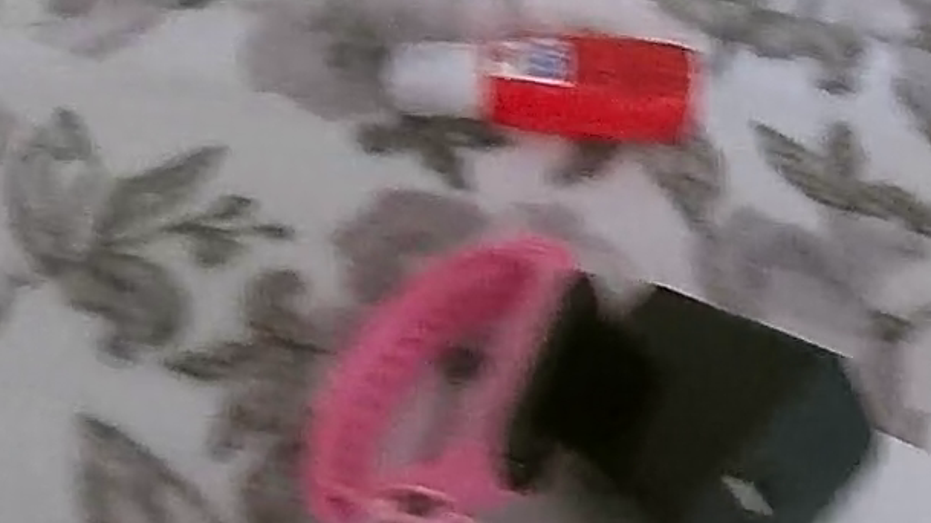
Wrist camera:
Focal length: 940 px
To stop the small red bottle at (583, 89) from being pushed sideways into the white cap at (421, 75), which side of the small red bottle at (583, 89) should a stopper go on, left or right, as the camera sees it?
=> Left
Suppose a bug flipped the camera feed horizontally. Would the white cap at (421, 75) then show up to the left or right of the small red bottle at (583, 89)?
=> Right
